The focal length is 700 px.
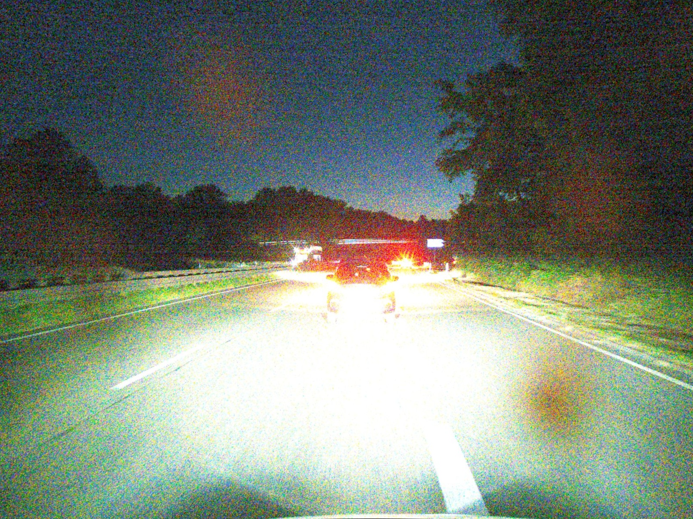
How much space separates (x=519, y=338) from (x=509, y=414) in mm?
6999

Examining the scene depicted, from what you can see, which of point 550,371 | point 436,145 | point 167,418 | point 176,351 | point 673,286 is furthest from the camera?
point 436,145

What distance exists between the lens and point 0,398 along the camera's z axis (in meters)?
7.78

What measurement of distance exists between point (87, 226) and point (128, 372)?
211 feet

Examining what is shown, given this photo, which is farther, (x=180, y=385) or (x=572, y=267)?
(x=572, y=267)

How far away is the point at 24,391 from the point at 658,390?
7.38 metres

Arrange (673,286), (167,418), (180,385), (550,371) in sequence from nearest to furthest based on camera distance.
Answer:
(167,418), (180,385), (550,371), (673,286)

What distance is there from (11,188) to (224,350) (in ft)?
189

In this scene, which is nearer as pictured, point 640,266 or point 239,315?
point 239,315

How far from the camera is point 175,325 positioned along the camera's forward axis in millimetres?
15997

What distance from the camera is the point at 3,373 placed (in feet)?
30.7

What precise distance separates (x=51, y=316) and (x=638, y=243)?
17046 mm

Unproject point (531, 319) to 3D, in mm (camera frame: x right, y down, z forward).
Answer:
(4841, 1496, 18135)

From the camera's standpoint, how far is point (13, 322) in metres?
14.2

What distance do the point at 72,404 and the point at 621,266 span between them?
20.0 m

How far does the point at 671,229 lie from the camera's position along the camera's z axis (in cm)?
2116

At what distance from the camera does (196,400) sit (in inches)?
303

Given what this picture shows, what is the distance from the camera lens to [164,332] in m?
14.5

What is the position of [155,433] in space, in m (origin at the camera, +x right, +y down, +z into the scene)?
(-1.67, 1.46, 6.20)

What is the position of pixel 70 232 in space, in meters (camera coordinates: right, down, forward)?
(-27.19, -2.60, 70.09)

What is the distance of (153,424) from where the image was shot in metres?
6.57

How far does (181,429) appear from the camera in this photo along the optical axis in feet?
21.0

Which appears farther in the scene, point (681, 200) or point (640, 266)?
point (640, 266)
